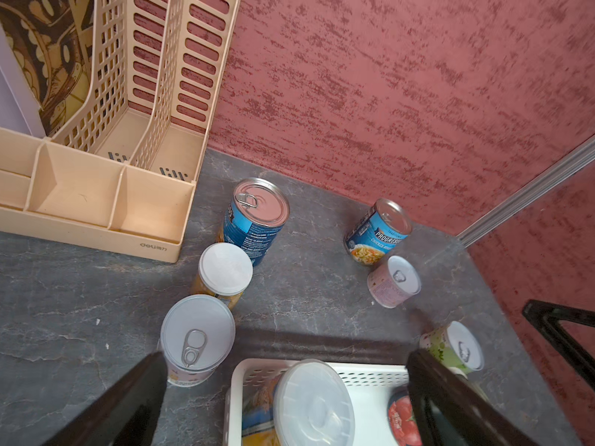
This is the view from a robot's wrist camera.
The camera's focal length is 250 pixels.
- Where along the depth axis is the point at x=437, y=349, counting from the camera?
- 17.5 inches.
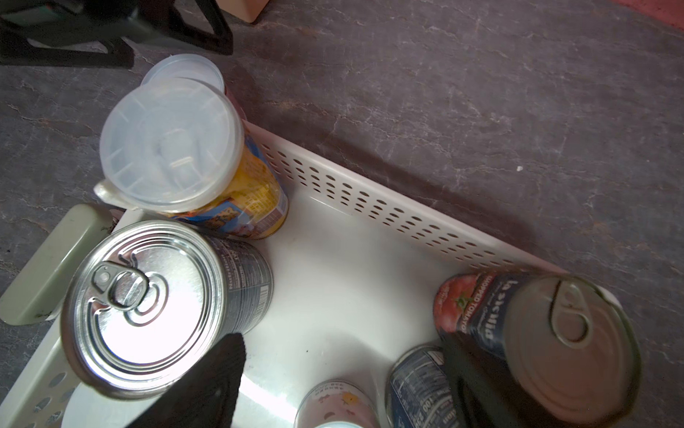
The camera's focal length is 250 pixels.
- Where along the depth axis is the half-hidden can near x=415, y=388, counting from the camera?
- 6.9 inches.
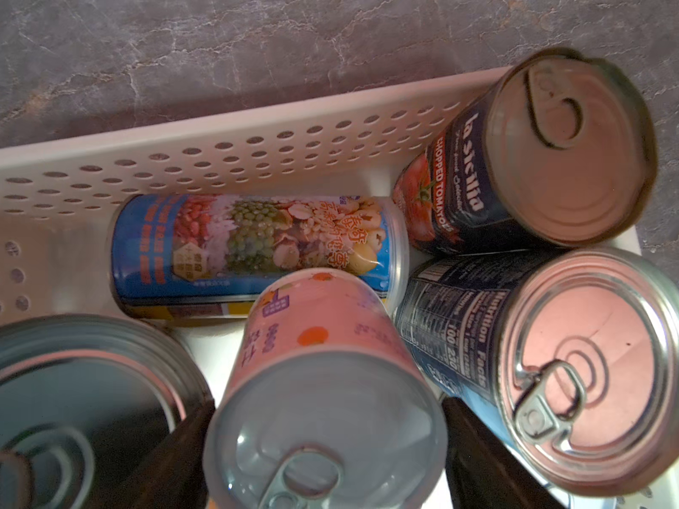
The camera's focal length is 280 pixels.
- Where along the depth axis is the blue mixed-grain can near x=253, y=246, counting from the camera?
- 5.3 inches.
